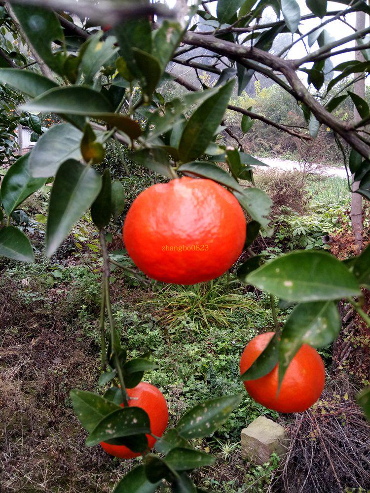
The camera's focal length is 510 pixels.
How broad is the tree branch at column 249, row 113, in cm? 0.6cm.
